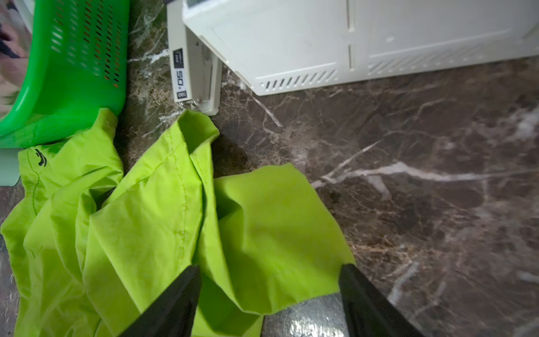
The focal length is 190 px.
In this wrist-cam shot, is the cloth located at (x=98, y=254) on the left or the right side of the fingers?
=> Left
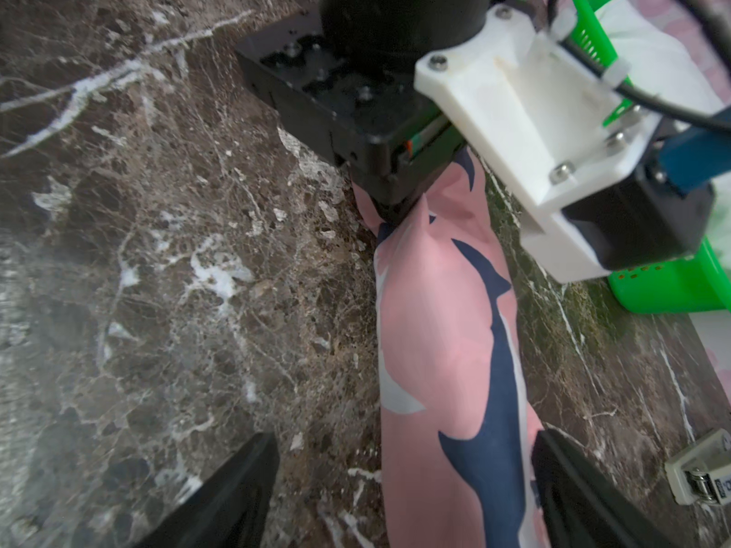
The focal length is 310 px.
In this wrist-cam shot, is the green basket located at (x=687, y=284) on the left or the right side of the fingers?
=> Right
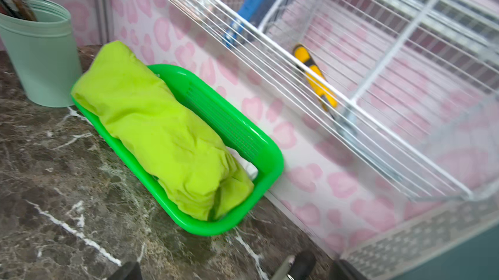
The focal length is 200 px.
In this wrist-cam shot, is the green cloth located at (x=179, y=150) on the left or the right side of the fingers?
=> Left
